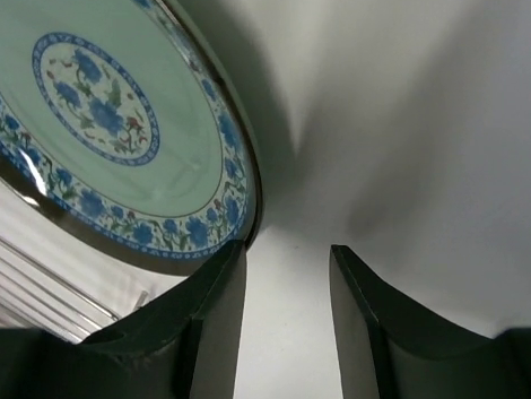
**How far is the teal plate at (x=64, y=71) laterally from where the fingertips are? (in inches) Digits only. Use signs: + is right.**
-2.7

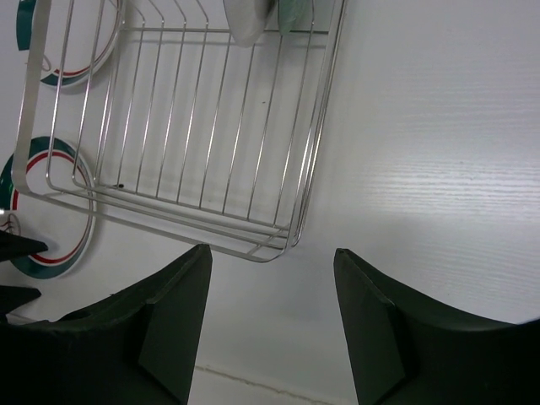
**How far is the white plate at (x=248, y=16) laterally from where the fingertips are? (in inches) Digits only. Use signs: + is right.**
-0.7

